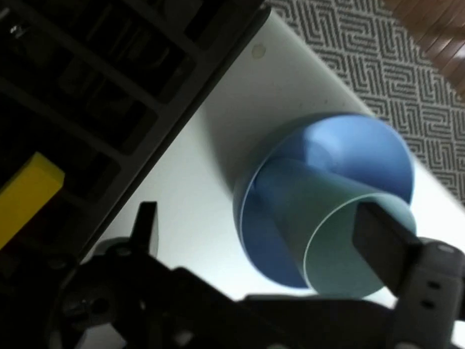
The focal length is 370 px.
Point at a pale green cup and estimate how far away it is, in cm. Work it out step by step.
Pixel: (296, 199)
Endpoints: (307, 284), (344, 178)
Size in pixels = √((344 - 307)² + (284 - 178)²) = 112 px
Actual size ≈ 8.2 cm
Distance = focal length × actual size / size in pixels = 370 × 8.2 / 112 = 27.1 cm
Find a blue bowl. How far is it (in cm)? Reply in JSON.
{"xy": [375, 149], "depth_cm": 32.9}
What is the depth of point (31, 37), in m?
0.282
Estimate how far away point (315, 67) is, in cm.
33.8
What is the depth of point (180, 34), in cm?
26.8
